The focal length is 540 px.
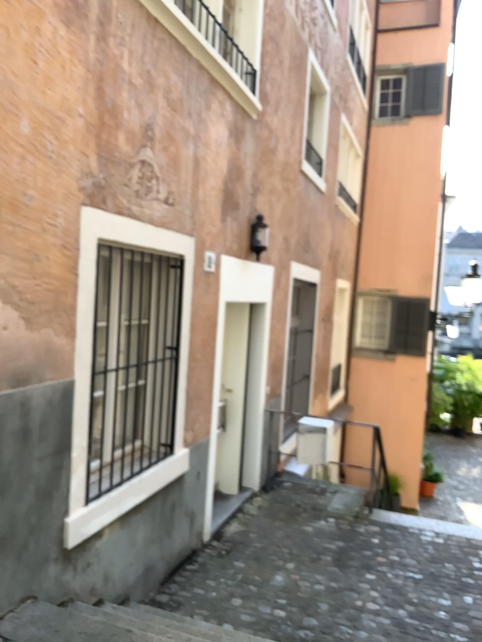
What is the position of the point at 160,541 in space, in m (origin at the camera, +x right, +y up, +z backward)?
(-0.57, -1.56, -3.80)

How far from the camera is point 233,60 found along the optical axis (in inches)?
177

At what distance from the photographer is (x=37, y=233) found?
7.90 ft

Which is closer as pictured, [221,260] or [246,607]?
[246,607]

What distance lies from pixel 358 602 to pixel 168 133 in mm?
3444

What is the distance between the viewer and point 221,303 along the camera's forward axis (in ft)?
15.2

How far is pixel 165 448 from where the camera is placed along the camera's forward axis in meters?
3.92

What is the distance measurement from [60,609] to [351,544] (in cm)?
281

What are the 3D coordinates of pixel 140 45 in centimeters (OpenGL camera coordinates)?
(-58, 157, -310)

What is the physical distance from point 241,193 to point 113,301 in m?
1.78

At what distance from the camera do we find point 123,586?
3.38 m

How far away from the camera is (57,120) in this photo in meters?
2.48

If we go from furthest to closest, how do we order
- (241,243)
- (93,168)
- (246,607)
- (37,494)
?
(241,243), (246,607), (93,168), (37,494)

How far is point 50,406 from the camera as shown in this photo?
8.44 feet

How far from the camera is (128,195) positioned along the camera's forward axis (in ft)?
10.1

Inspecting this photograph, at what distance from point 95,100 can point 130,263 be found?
1.18 meters

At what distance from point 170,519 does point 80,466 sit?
4.41 ft

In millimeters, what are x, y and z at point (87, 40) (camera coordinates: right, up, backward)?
(-753, 1364, -2645)

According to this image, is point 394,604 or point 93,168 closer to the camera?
point 93,168

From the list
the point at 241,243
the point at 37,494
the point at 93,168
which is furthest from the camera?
the point at 241,243

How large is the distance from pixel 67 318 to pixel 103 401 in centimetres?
96

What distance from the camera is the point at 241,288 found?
500cm

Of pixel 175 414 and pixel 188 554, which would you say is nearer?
pixel 175 414
